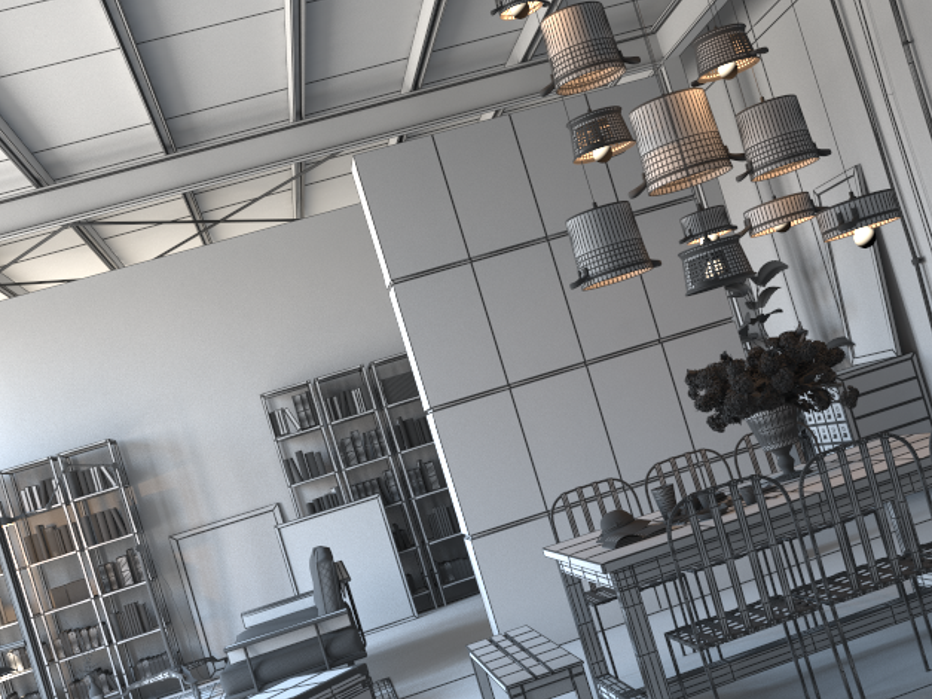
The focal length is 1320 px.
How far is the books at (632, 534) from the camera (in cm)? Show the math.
Edges: (600, 544), (662, 523)
Physical size ≈ 26.7 cm
Apparent size = √((662 - 600)² + (544 - 523)²) = 65 px
Depth = focal length × physical size / apparent size = 1320 × 26.7 / 65 = 542.2 cm
